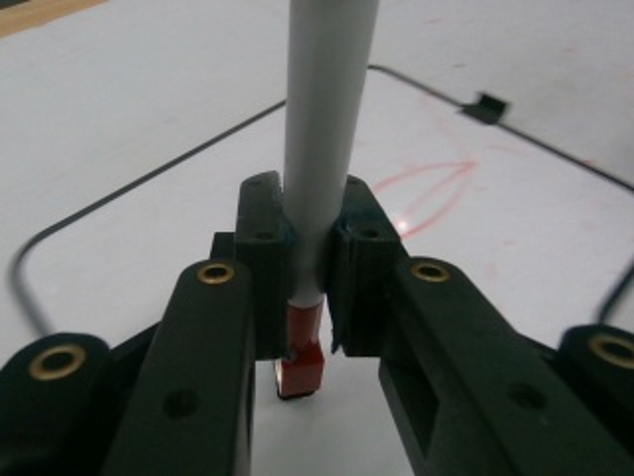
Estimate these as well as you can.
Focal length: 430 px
- the point at (365, 393) camera depth: 5 inches
- the grey marker seen at (323, 149) distance to camera: 3 inches
- excess range of the point at (422, 64) relative to the point at (593, 256): 4 inches
- the point at (2, 179) camera range: 7 inches
- measured depth of the point at (375, 118): 8 inches
- the point at (165, 171) camera range: 7 inches
